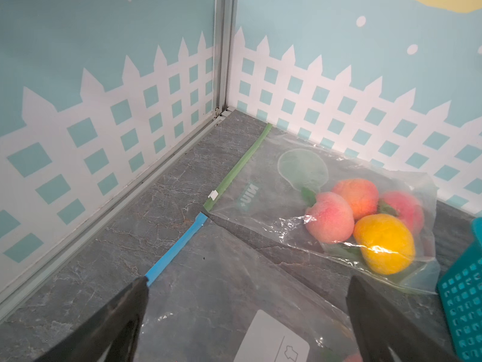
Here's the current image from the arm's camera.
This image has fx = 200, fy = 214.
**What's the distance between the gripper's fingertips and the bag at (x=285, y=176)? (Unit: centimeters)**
30.3

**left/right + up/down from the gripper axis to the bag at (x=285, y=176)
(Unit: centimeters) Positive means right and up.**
7.3, -8.8

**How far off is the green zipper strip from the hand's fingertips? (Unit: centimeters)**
27.3

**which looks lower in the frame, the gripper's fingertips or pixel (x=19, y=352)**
pixel (x=19, y=352)

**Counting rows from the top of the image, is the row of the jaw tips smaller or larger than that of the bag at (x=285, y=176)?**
larger

